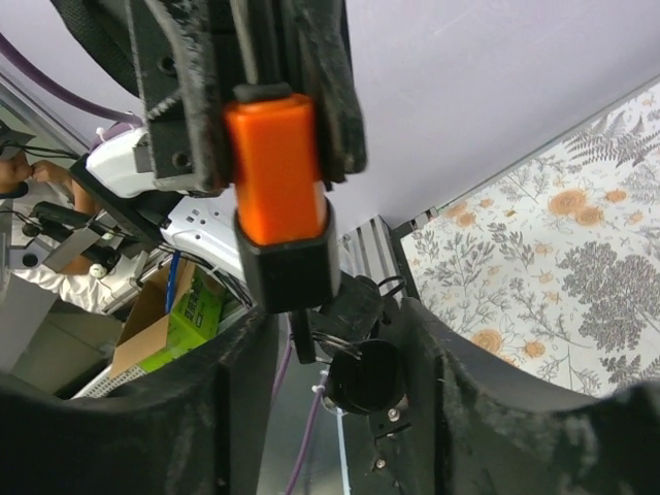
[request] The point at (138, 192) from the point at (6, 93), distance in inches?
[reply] About 13.1 in.
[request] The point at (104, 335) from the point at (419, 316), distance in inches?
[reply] About 128.8 in.
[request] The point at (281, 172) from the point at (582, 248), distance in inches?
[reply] About 20.4 in.
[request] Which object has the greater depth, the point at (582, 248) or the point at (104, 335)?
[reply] The point at (104, 335).
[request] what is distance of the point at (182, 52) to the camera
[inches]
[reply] About 3.7 in.
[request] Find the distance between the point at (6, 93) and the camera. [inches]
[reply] About 24.5 in.
